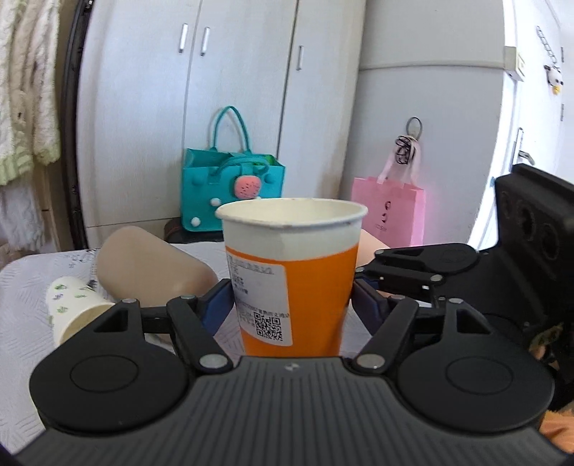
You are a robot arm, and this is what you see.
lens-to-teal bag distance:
27 in.
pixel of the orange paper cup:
<305, 283>
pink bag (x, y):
<390, 211>
